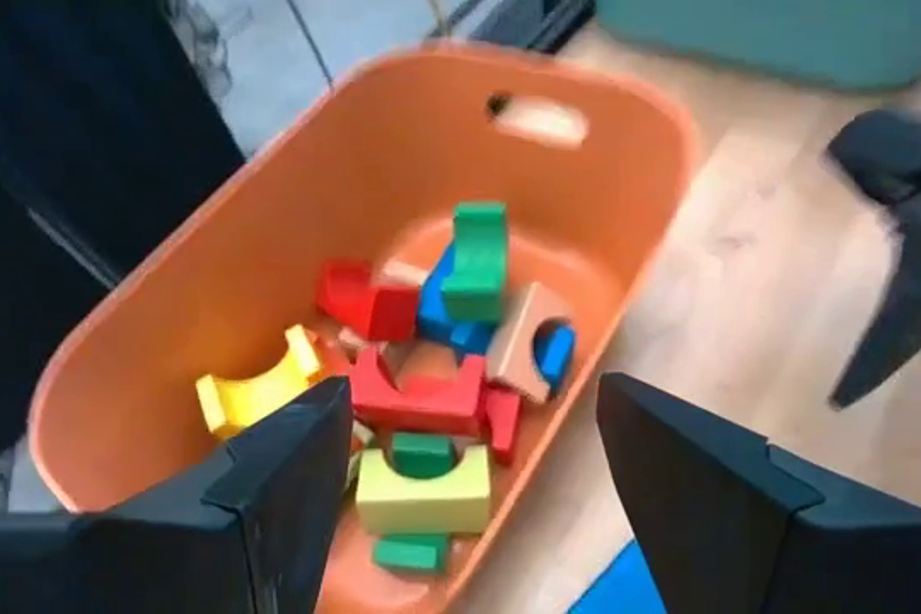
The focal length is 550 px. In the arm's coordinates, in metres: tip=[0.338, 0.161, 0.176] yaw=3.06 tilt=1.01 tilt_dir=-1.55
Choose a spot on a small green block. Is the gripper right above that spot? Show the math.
Small green block: pixel (408, 553)
Going straight down, the gripper lands at: (511, 591)
Offset right in the image ~ -0.043 m
Offset up in the image ~ 0.013 m
Image right, in the arm's axes = (cos(yaw), sin(yaw)) = (cos(3.06), sin(3.06)) = (-0.997, 0.082)
Image up, in the arm's axes = (-sin(yaw), cos(yaw)) = (-0.082, -0.997)
Move = offset right * image right + offset up * image up = -0.043 * (-0.997, 0.082) + 0.013 * (-0.082, -0.997) = (0.042, -0.016) m
Target = tip + move = (0.338, 0.161) + (0.042, -0.016) = (0.380, 0.145) m
Distance to move = sqrt(0.042**2 + (-0.016)**2) = 0.045 m
Lined up (within 0.02 m)? 0.045 >= 0.02, so no
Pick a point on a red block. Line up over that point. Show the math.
Red block: pixel (374, 307)
Going straight down, the gripper lands at: (511, 591)
Offset right in the image ~ -0.057 m
Offset up in the image ~ 0.127 m
Image right, in the arm's axes = (cos(yaw), sin(yaw)) = (cos(3.06), sin(3.06)) = (-0.997, 0.082)
Image up, in the arm's axes = (-sin(yaw), cos(yaw)) = (-0.082, -0.997)
Move = offset right * image right + offset up * image up = -0.057 * (-0.997, 0.082) + 0.127 * (-0.082, -0.997) = (0.046, -0.131) m
Target = tip + move = (0.338, 0.161) + (0.046, -0.131) = (0.384, 0.030) m
Distance to move = sqrt(0.046**2 + (-0.131)**2) = 0.139 m
Lined up before the move (within 0.02 m)? 0.139 >= 0.02, so no
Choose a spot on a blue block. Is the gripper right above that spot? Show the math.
Blue block: pixel (556, 343)
Going straight down, the gripper lands at: (511, 591)
Offset right in the image ~ 0.035 m
Offset up in the image ~ 0.106 m
Image right, in the arm's axes = (cos(yaw), sin(yaw)) = (cos(3.06), sin(3.06)) = (-0.997, 0.082)
Image up, in the arm's axes = (-sin(yaw), cos(yaw)) = (-0.082, -0.997)
Move = offset right * image right + offset up * image up = 0.035 * (-0.997, 0.082) + 0.106 * (-0.082, -0.997) = (-0.044, -0.103) m
Target = tip + move = (0.338, 0.161) + (-0.044, -0.103) = (0.294, 0.058) m
Distance to move = sqrt((-0.044)**2 + (-0.103)**2) = 0.112 m
Lined up (within 0.02 m)? 0.112 >= 0.02, so no
